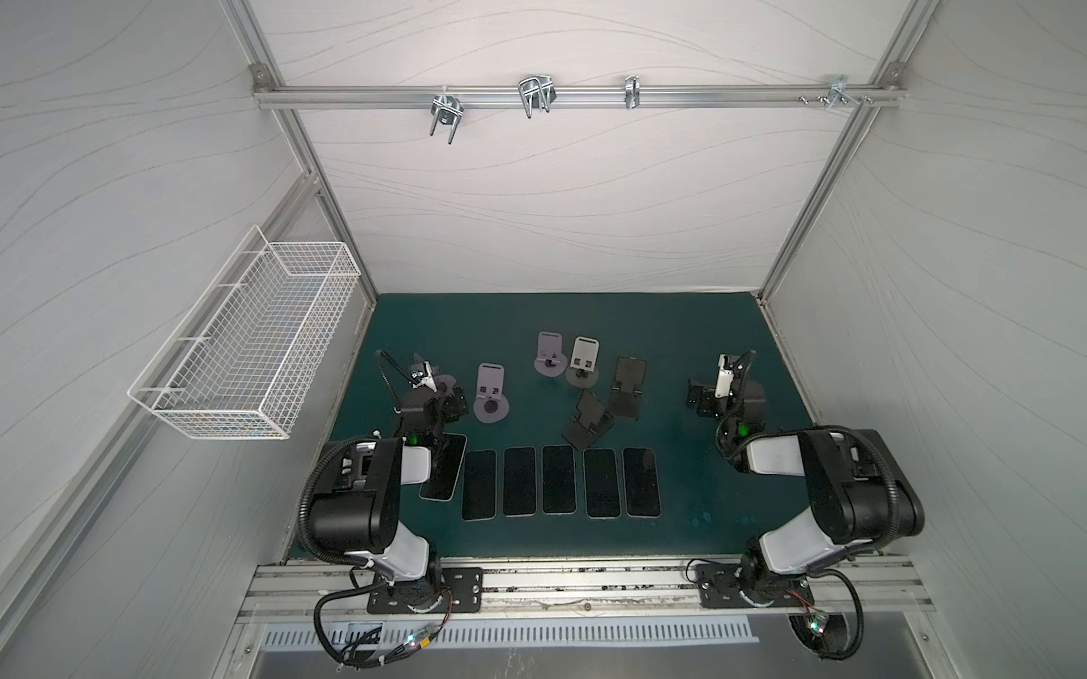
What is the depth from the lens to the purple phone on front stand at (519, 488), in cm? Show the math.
Edge pixels: (519, 460), (519, 516)
True size ≈ 11.0 cm
Size in pixels = 516 - 460 = 56 px
Focal length ≈ 410 px
Depth = focal length * true size / size in pixels = 410 * 11.0 / 56 = 80.5 cm
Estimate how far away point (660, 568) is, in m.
0.79
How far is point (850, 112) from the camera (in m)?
0.88
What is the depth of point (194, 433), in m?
0.59
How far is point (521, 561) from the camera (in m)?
0.80
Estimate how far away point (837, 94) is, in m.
0.79
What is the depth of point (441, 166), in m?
0.96
